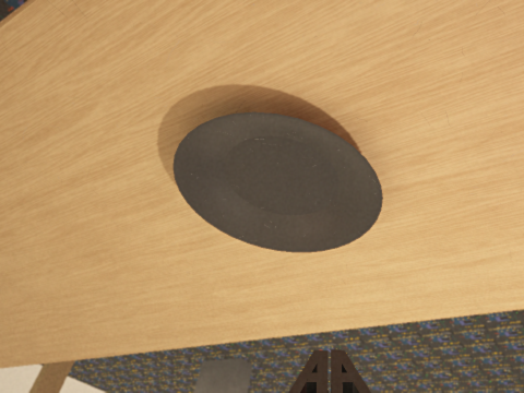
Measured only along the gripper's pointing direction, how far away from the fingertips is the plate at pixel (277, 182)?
about 317 mm
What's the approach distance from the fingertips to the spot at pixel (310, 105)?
about 279 mm
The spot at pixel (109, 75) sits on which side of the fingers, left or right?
left
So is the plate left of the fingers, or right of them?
left
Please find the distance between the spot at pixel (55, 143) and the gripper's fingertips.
about 448 mm
